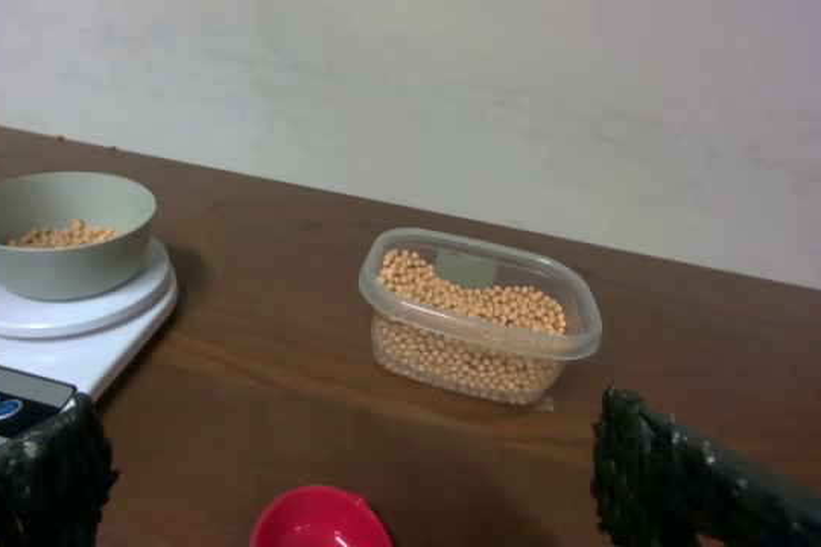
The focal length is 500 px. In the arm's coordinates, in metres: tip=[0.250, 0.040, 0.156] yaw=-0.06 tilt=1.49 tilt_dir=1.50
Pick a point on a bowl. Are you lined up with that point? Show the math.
Bowl: pixel (55, 231)
Where the gripper would land if lowered vertically: below the image
Error right in the image: about -0.205 m
Error up in the image: about 0.263 m
Image right, in the arm's axes = (cos(yaw), sin(yaw)) = (cos(-0.06), sin(-0.06)) = (0.998, -0.060)
Image up, in the arm's axes = (-sin(yaw), cos(yaw)) = (0.060, 0.998)
Move = error right * image right + error up * image up = -0.205 * (0.998, -0.060) + 0.263 * (0.060, 0.998) = (-0.189, 0.275) m
Goal = tip + move = (0.250, 0.040) + (-0.189, 0.275) = (0.061, 0.315) m
Length of the move = sqrt((-0.189)^2 + 0.275^2) = 0.334 m
Lined up (within 0.02 m)? 0.334 >= 0.02, so no
